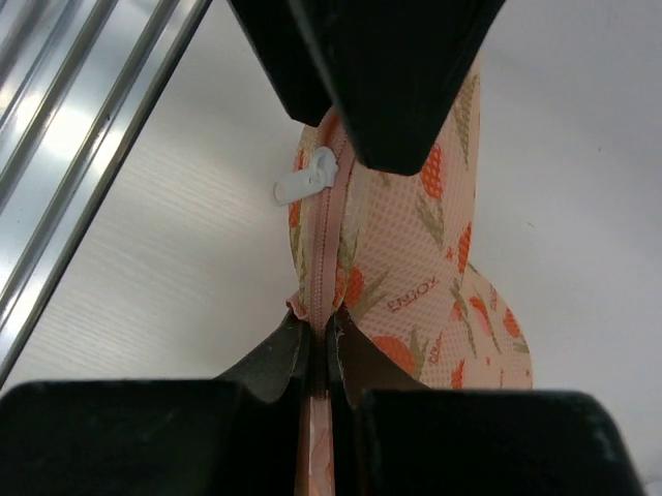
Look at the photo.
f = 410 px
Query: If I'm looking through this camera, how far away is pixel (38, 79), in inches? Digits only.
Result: 9.4
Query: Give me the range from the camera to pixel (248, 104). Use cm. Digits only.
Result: 26.4
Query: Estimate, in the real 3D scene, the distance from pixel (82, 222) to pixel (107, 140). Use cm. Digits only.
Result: 5.3
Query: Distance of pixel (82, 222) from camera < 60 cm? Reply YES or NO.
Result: YES
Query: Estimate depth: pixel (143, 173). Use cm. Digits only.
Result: 25.3
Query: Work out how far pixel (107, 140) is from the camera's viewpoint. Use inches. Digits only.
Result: 9.8
